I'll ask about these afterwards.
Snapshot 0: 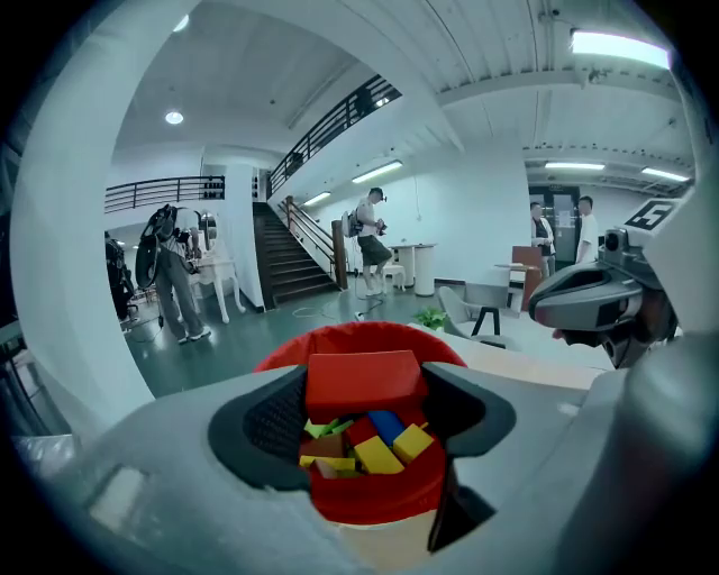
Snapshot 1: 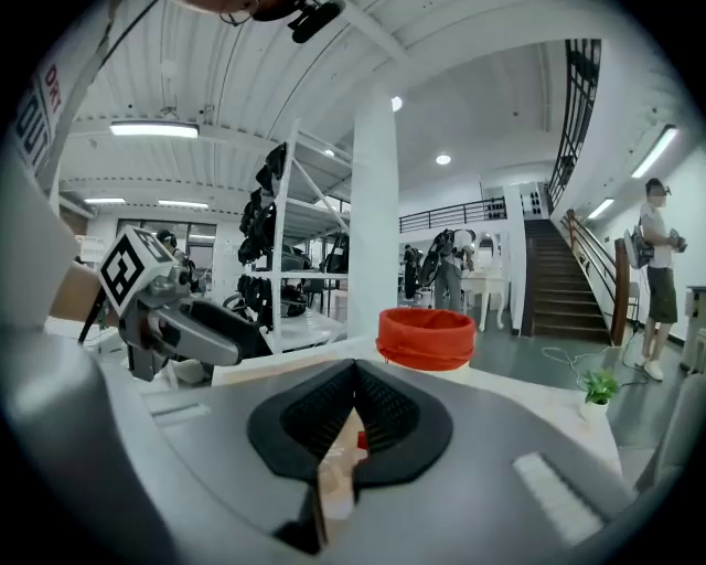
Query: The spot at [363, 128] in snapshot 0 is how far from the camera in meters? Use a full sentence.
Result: The depth of the spot at [363, 128] in snapshot 0 is 2.09 m.
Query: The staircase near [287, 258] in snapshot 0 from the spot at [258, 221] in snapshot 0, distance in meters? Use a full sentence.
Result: Taking depth into account, the staircase near [287, 258] in snapshot 0 and the spot at [258, 221] in snapshot 0 are 1.36 m apart.
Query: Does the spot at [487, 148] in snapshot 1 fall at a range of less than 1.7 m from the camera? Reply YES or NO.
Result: NO
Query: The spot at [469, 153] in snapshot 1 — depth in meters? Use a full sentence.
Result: The estimated depth of the spot at [469, 153] in snapshot 1 from the camera is 4.13 m.
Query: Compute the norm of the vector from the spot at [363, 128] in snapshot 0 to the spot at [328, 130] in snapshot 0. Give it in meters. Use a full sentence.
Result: The distance separating the spot at [363, 128] in snapshot 0 and the spot at [328, 130] in snapshot 0 is roughly 1.13 m.
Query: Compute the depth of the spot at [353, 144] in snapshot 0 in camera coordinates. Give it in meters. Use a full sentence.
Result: The spot at [353, 144] in snapshot 0 lies at roughly 2.45 m from the camera.
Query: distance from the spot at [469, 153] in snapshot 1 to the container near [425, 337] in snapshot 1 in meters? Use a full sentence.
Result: The segment joining the spot at [469, 153] in snapshot 1 and the container near [425, 337] in snapshot 1 has a length of 6.80 m.
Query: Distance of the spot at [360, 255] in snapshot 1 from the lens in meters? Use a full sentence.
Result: The estimated depth of the spot at [360, 255] in snapshot 1 from the camera is 0.99 m.
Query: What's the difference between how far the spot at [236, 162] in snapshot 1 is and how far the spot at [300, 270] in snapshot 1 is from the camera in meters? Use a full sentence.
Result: Subtracting the depth of the spot at [300, 270] in snapshot 1 from that of the spot at [236, 162] in snapshot 1 gives 0.88 m.
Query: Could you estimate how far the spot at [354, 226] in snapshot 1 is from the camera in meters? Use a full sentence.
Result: The z-distance from the camera to the spot at [354, 226] in snapshot 1 is 1.02 m.
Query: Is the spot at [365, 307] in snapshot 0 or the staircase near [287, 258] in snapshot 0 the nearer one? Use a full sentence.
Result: Of the spot at [365, 307] in snapshot 0 and the staircase near [287, 258] in snapshot 0, the camera is closer to the spot at [365, 307] in snapshot 0.
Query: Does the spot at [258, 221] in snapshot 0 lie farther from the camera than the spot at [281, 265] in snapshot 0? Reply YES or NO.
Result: NO
